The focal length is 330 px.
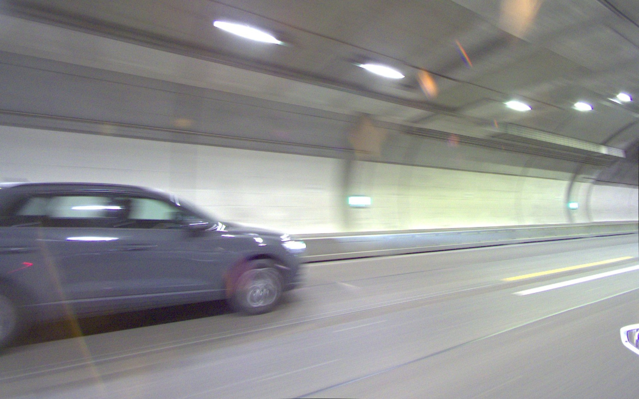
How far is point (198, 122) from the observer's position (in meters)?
10.4

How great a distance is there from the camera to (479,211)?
61.5 ft

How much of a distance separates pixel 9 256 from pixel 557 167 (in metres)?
27.0

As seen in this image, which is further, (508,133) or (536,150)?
(536,150)

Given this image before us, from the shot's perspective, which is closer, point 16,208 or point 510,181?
point 16,208

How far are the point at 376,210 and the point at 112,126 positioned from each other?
409 inches

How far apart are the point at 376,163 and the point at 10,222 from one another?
42.0ft

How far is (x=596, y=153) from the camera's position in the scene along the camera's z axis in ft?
73.2

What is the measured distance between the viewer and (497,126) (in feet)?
52.7

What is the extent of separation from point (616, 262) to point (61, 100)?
600 inches

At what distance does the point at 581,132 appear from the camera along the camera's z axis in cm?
2024

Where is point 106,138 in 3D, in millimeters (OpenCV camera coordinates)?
(-6169, -1737, 9397)

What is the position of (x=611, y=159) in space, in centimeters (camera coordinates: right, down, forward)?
(2175, -306, 2457)

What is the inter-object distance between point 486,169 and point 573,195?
11.4 meters

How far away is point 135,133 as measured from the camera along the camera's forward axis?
9687 millimetres

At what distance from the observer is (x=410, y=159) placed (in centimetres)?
1550

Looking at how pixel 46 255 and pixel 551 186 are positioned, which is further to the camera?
pixel 551 186

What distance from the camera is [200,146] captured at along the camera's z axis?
422 inches

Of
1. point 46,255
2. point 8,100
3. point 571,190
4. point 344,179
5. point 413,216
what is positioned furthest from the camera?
point 571,190

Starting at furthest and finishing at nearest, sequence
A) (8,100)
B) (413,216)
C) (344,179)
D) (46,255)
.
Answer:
1. (413,216)
2. (344,179)
3. (8,100)
4. (46,255)

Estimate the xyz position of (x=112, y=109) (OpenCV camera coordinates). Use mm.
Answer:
(-5851, -2489, 9150)

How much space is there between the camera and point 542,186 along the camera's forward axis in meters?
22.1

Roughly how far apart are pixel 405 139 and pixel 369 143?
193cm
